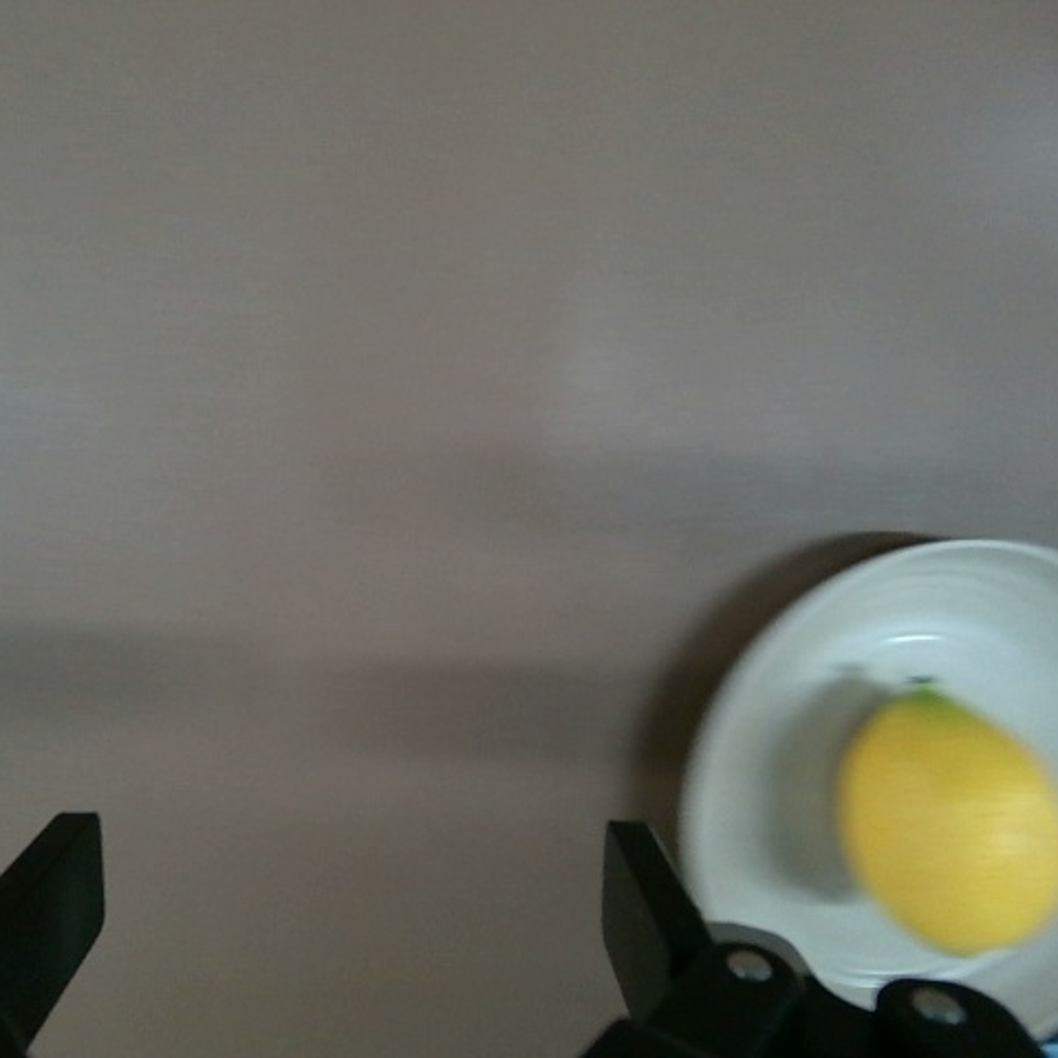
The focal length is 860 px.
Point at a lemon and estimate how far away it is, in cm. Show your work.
Location: (957, 827)
Opposite edges: (879, 900), (1028, 750)
Size in pixels = √((1028 - 879)² + (900 - 750)²) = 211 px
Actual size ≈ 6.8 cm
Distance from the camera = focal length × actual size / size in pixels = 860 × 6.8 / 211 = 27.7 cm
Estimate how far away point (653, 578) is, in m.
0.312
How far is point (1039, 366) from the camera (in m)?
0.319
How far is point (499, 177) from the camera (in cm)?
29.2
